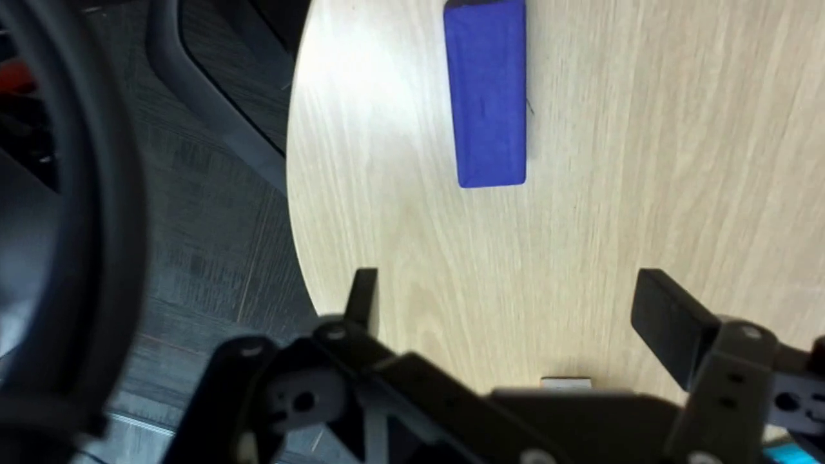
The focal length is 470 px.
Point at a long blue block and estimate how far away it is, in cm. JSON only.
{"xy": [487, 97], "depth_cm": 31.9}
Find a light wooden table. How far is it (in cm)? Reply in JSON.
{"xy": [579, 225], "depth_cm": 39.6}
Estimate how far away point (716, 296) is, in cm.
42.6
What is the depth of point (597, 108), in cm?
34.1
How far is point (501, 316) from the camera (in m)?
0.46
